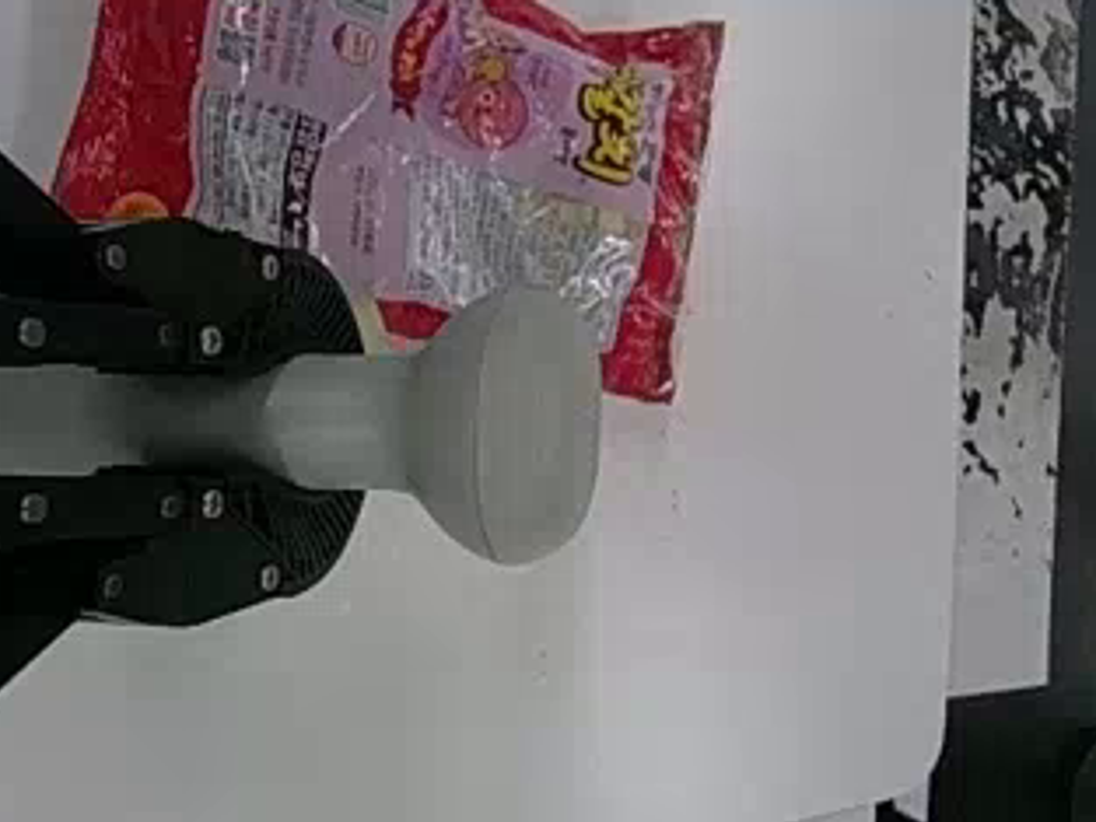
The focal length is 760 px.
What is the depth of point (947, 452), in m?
0.478
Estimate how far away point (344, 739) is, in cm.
30.5
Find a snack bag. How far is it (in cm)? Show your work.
Pixel: (449, 141)
Opposite edges: (74, 126), (691, 214)
Size in the image = sqrt((691 - 74)^2 + (214 - 126)^2) = 623 px
Actual size ≈ 23.0 cm
Distance = focal length * actual size / size in the image = 760 * 23.0 / 623 = 28.1 cm
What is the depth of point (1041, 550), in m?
1.770
